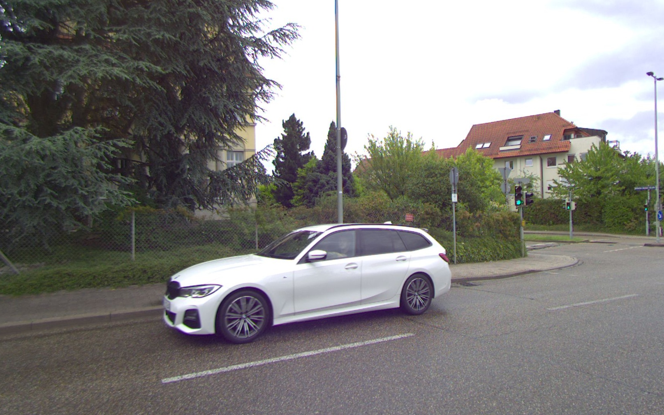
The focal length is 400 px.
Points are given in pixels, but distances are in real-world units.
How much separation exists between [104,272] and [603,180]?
42416 millimetres

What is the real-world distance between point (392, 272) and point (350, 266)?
76 cm

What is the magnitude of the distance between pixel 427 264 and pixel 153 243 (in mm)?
9053

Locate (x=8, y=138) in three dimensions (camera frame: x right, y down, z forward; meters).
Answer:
(-6.38, -1.31, 8.17)

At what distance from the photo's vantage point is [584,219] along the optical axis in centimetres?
3888

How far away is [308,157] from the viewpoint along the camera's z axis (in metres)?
24.3

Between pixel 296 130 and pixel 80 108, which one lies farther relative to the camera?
pixel 296 130

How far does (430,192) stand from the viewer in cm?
1531

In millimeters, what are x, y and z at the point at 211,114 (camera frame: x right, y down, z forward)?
(-3257, -2414, 11034)

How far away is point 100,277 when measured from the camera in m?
8.46

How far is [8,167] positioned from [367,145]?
13560 millimetres

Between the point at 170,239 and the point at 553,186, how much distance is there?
39413 mm

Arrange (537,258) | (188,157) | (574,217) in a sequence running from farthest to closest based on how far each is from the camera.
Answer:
(574,217) → (537,258) → (188,157)

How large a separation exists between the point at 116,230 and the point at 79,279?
279cm

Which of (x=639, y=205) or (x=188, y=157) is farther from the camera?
(x=639, y=205)

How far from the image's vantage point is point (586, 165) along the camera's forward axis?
120ft

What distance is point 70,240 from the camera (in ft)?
39.6

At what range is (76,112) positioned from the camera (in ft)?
39.8

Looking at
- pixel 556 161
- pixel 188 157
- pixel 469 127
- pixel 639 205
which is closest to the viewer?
pixel 188 157

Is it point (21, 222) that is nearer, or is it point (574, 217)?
point (21, 222)

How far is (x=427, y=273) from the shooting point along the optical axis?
21.5 ft

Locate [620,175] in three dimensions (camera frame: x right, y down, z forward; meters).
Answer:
(27.79, -2.92, 38.13)

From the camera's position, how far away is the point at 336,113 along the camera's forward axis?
10.9 m
